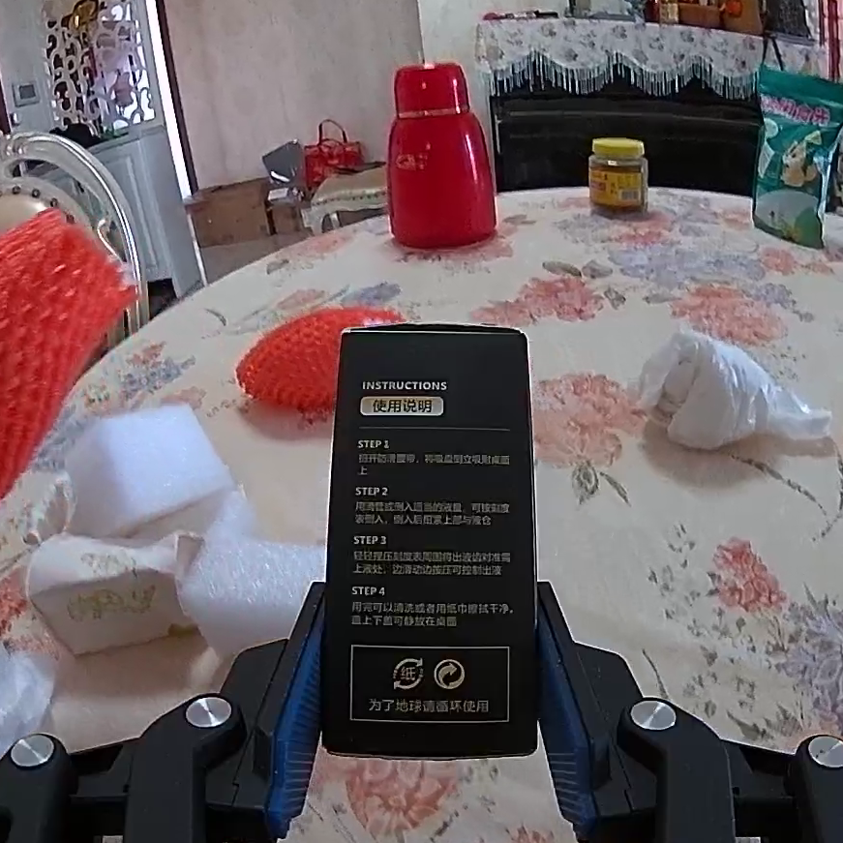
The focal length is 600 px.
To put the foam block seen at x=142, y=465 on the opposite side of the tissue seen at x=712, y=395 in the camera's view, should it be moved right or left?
right

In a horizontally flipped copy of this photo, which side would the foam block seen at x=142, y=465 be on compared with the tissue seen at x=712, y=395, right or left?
right

